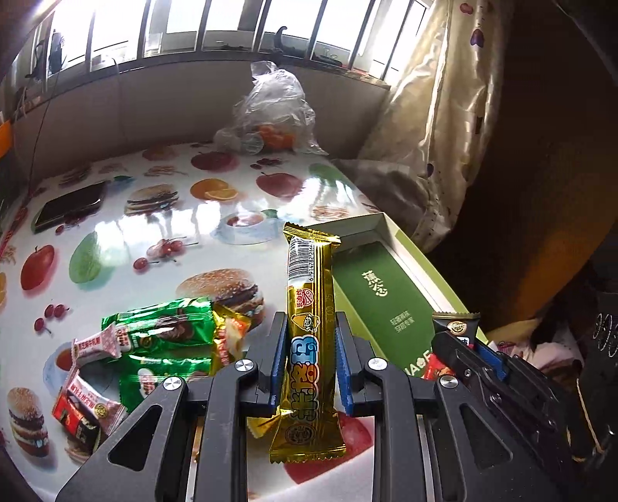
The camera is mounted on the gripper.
- pixel [332, 80] depth value: 51.9 cm
- pixel [353, 111] depth value: 61.5 cm
- pixel [399, 362] depth value: 22.5 cm
- pixel [440, 296] depth value: 28.2 cm
- pixel [469, 279] depth value: 80.4 cm
- pixel [394, 383] depth value: 6.6 cm
